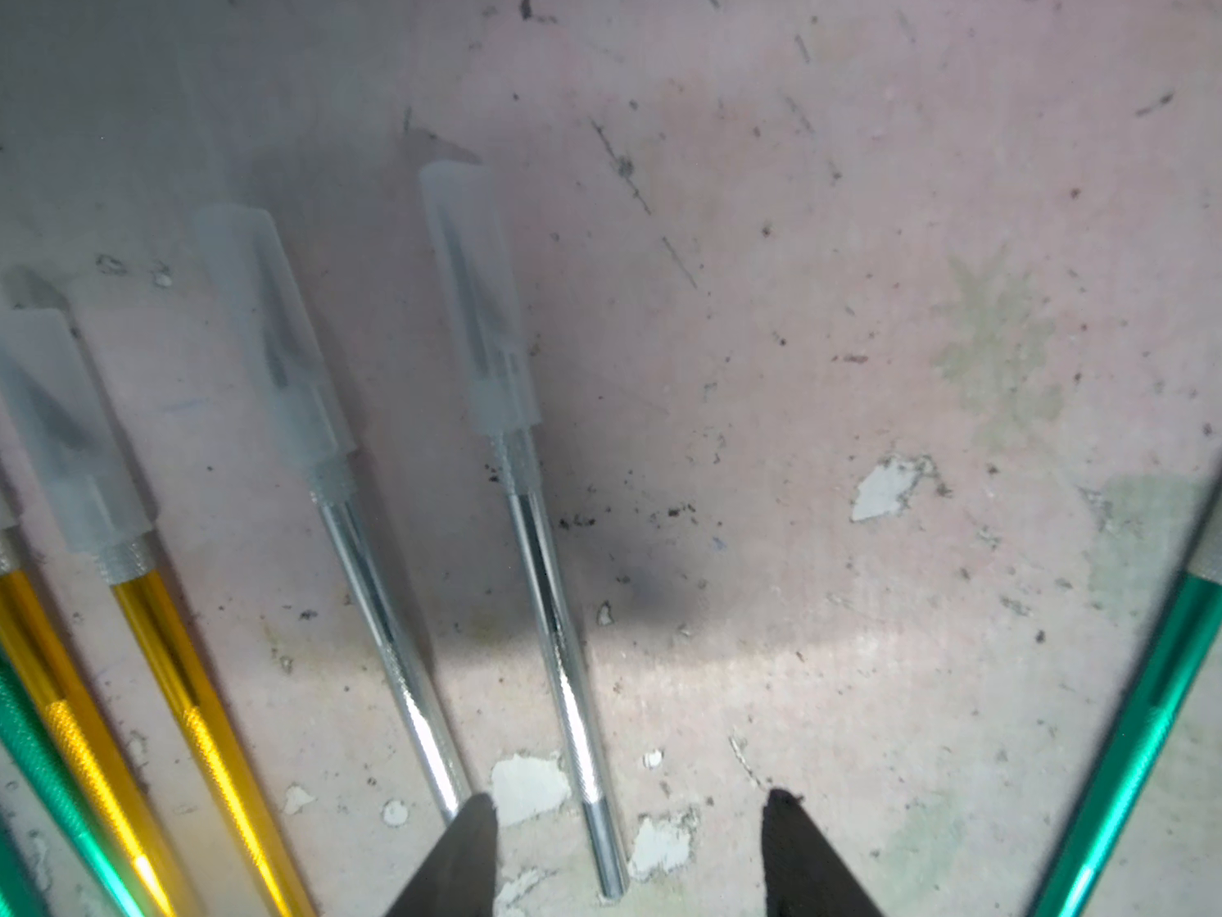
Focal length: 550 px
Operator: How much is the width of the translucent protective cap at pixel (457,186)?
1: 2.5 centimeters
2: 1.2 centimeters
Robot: 2: 1.2 centimeters
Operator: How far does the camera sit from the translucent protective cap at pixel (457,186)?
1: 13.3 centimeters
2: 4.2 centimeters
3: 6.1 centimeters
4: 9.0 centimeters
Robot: 4: 9.0 centimeters
